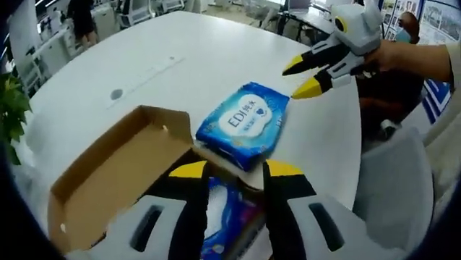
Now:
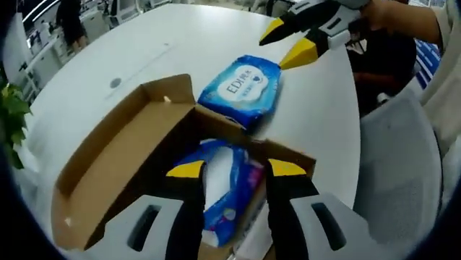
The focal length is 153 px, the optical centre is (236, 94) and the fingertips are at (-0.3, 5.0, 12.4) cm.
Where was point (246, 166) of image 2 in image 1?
[239, 206]
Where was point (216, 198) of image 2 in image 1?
[207, 234]
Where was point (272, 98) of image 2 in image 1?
[274, 134]
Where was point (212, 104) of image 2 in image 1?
[212, 138]
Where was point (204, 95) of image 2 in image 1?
[204, 126]
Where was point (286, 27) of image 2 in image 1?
[304, 64]
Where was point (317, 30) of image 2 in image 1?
[325, 72]
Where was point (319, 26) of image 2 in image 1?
[328, 68]
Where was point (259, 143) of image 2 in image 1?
[253, 191]
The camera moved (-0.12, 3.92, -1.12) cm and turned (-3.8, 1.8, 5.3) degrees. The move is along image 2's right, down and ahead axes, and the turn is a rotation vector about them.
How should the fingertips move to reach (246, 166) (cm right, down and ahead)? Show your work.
In image 1: (239, 206)
Lens distortion: too large to triangulate
Depth ≈ 17.3 cm
Right of the camera ≈ 1.2 cm
Down from the camera ≈ 8.8 cm
From the fingertips = (right, down, depth) - fingertips = (1.2, 8.8, 17.3) - (-0.3, 5.0, 12.4) = (1.5, 3.8, 4.9) cm
Would closing now pinch that exact spot? no
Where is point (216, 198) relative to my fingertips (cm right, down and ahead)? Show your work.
In image 1: (207, 234)
Lens distortion: too large to triangulate
Depth ≈ 13.3 cm
Right of the camera ≈ -2.1 cm
Down from the camera ≈ 10.9 cm
From the fingertips = (right, down, depth) - fingertips = (-2.1, 10.9, 13.3) - (-0.3, 5.0, 12.4) = (-1.8, 5.9, 0.9) cm
Would closing now pinch that exact spot? no
